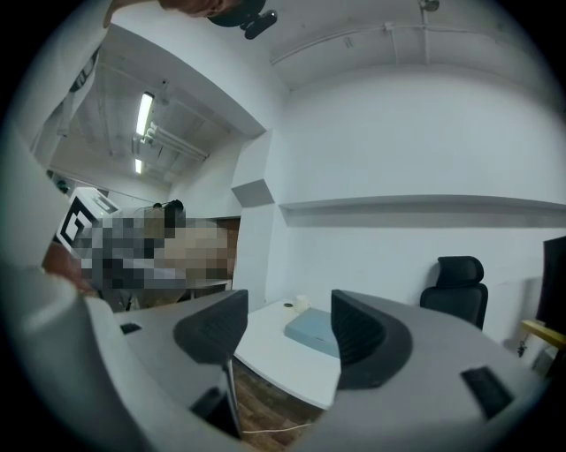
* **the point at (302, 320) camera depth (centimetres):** 55
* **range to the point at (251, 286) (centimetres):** 97
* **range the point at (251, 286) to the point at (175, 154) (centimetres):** 409
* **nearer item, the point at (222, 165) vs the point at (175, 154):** point at (222, 165)
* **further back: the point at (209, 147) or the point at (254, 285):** point at (209, 147)
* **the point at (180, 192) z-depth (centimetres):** 313
